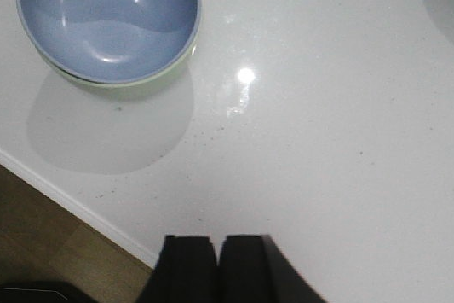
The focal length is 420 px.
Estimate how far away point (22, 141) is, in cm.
35.1
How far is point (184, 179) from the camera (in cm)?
34.3
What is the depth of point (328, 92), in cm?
37.6
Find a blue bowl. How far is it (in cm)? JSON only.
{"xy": [113, 22], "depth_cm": 38.1}
